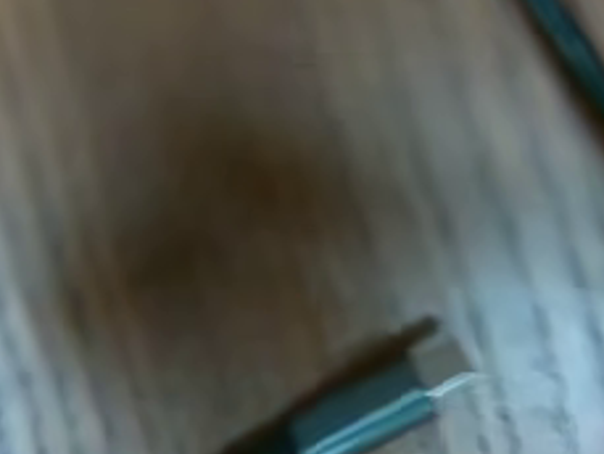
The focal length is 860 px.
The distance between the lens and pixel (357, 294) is 13.6 centimeters.
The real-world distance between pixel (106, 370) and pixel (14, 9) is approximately 5.8 centimeters.
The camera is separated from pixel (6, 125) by 12.8 centimeters.
